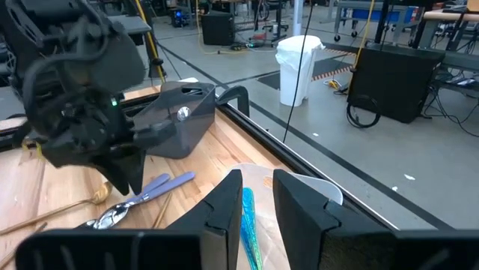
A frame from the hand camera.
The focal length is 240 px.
axial distance tip to the pale handle at x=35, y=220 (millimeters)	192
gripper lateral delta to the pale handle at x=35, y=220 (millimeters; count right as positive)	-311
up-down alignment to the pale handle at x=35, y=220, tool frame (millimeters; positive means down)	+185
